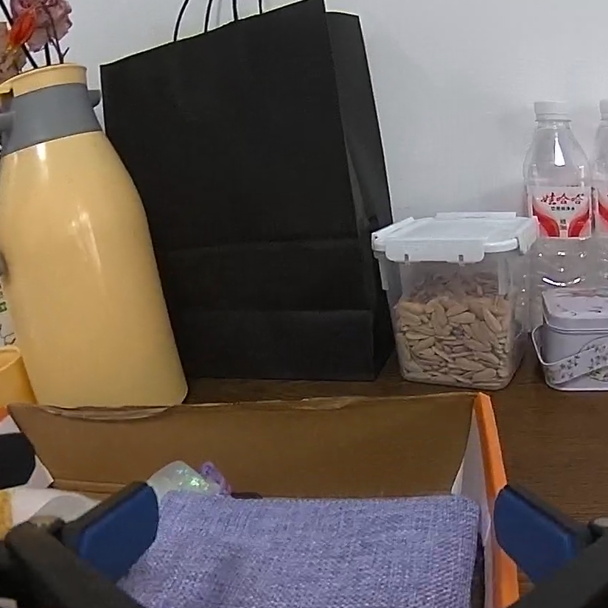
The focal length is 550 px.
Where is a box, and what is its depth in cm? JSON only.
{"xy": [452, 271], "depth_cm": 39.7}
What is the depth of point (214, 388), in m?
0.508
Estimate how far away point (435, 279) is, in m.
0.406
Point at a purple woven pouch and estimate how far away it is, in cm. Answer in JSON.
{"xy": [226, 567], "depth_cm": 19.8}
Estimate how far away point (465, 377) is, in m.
0.428
